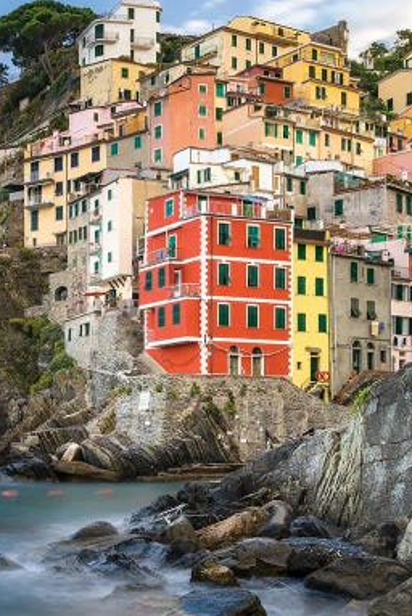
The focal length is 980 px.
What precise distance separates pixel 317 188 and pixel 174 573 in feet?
177

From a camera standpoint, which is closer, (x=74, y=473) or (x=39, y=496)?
(x=39, y=496)

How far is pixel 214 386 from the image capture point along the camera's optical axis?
51132 mm

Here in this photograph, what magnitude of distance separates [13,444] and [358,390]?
20.1 metres

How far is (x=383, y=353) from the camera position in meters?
60.9

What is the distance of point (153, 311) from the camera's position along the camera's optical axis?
56613 mm

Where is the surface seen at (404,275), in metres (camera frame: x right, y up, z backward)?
(12.76, 2.06, -63.33)

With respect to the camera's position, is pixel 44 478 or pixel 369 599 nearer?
pixel 369 599

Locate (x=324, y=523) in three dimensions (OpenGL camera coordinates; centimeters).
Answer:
(280, -511, -2292)

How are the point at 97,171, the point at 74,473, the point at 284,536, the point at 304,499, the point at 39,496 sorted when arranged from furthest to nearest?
the point at 97,171 > the point at 74,473 > the point at 39,496 > the point at 304,499 > the point at 284,536

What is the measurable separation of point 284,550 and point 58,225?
205 ft

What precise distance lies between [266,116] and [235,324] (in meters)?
26.0

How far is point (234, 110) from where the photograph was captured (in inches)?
3036

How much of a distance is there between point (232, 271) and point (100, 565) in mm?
35922

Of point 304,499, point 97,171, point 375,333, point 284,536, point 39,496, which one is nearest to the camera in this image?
point 284,536

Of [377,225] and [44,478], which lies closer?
[44,478]

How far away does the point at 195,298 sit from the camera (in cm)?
5374

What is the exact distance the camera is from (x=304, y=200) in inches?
2757

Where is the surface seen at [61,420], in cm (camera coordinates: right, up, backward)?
(-834, -653, -5712)

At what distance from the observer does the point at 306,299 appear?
5744 centimetres

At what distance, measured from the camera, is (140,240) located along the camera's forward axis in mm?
64573

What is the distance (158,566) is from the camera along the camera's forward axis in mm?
19414

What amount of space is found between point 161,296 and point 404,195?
70.0 ft
